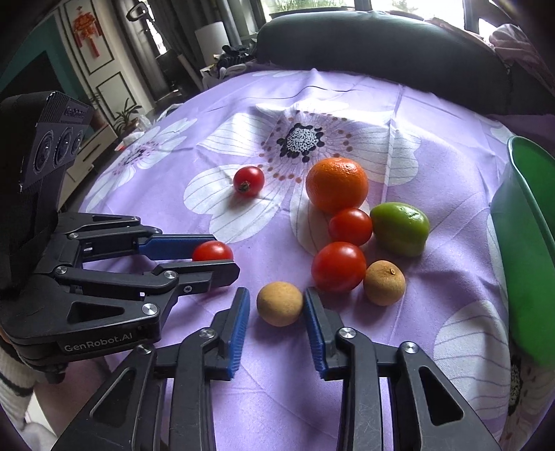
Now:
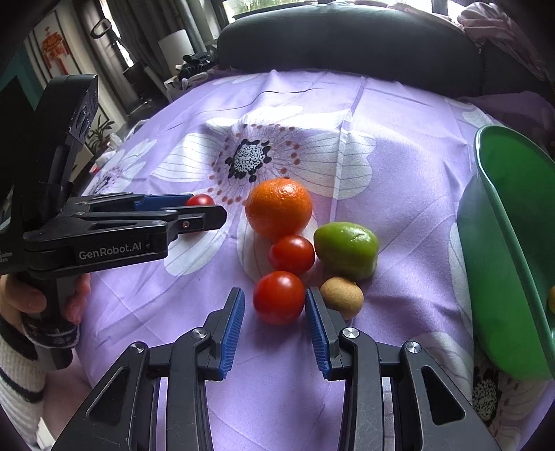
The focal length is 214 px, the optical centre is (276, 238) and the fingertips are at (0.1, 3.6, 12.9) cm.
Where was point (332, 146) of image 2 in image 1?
[382, 139]
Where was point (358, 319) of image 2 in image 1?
[410, 293]
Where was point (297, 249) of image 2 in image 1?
[358, 221]
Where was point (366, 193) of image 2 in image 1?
[413, 183]
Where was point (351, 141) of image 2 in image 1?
[399, 136]
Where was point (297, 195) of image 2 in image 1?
[359, 172]
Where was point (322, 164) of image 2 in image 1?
[373, 153]
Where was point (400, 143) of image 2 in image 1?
[441, 145]
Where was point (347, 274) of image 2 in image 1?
[398, 252]
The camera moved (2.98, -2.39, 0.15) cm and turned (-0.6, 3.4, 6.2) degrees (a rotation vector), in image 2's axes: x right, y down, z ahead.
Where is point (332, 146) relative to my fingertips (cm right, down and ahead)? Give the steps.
Match in image 1: (382, 139)
Lens distortion: too large to triangulate
Estimated depth ≈ 16.9 cm
Right of the camera ≈ 4.9 cm
Down from the camera ≈ -7.9 cm
Offset = (right, down, depth) - fingertips = (4.9, -7.9, 16.9) - (0.1, 3.6, 12.9) = (4.8, -11.5, 4.0) cm
Would closing now pinch that exact spot? no
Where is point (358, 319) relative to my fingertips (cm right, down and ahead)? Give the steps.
Match in image 1: (410, 293)
Lens distortion: noticeable, but triangulation still works here
Without the rotation = (410, 293) rotated by (0.6, -3.4, -6.2) degrees = (397, 275)
Parallax in y = 275 - 319 = -44 px
Pixels from centre = 275 - 238 = 37 px
Depth = (focal length × move down - pixels from centre × move ahead) / parallax = (214 × (-2.39) - 37 × 0.15) / (-44) = (-511.46 - 5.55) / (-44) = -517.01 / (-44) = 11.8 cm
Right of the camera ≈ 5.0 cm
Down from the camera ≈ 5.0 cm
Offset = (right, down, depth) - fingertips = (5.0, 5.0, 11.8) - (0.1, 3.6, 12.9) = (4.9, 1.4, -1.1) cm
Would closing now pinch that exact spot? maybe
